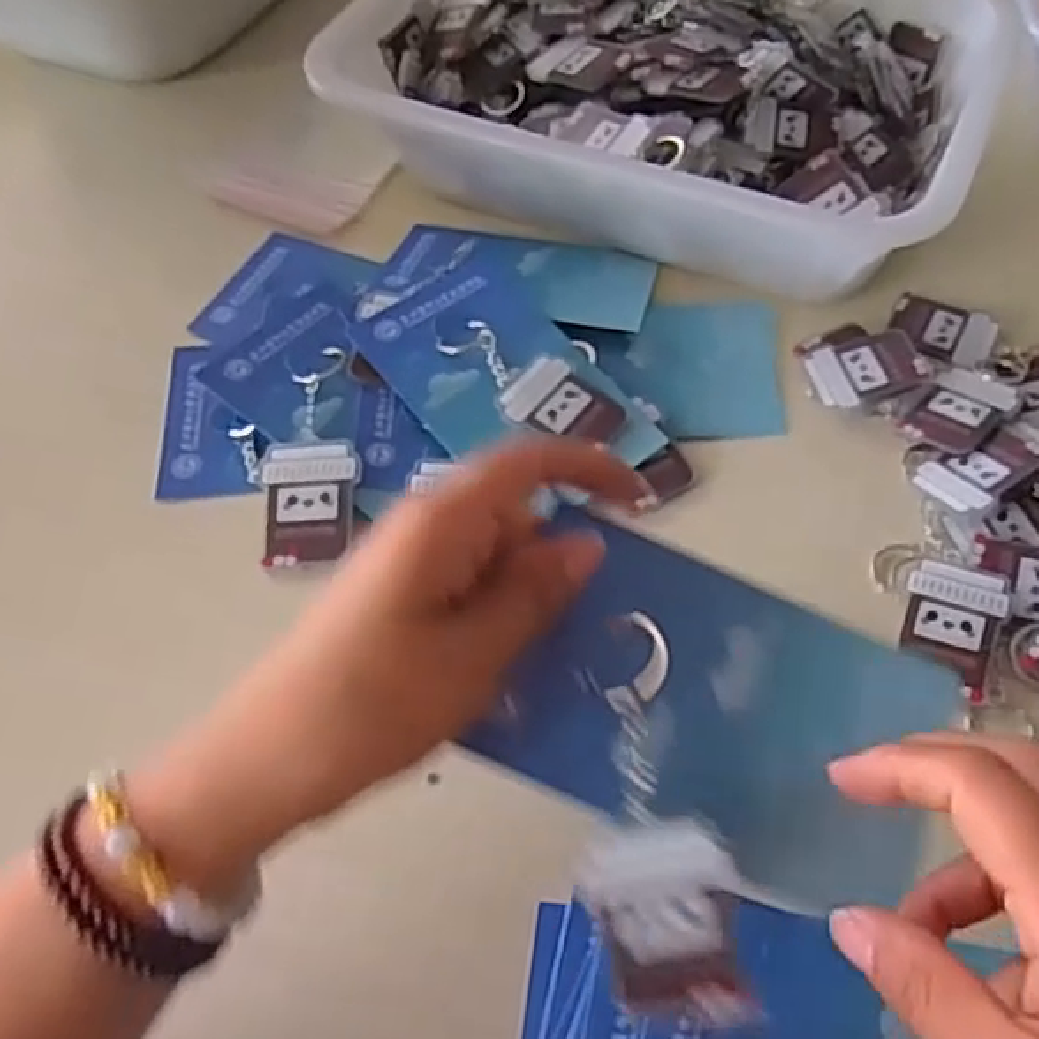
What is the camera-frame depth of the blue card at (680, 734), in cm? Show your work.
Opposite edges: (509, 675), (921, 859)
Actual span across the line of sight ≈ 12.7 cm
Span in the image = sqrt((921 - 509)^2 + (859 - 675)^2) = 451 px
Focal length ≈ 1070 px
Depth = focal length * actual span / span in the image = 1070 * 12.7 / 451 = 30.1 cm
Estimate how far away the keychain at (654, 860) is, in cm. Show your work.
Opposite edges: (622, 618), (748, 1024)
Actual span across the line of sight ≈ 11.3 cm
Span in the image = sqrt((748 - 622)^2 + (1024 - 618)^2) = 425 px
Depth = focal length * actual span / span in the image = 1070 * 11.3 / 425 = 28.4 cm
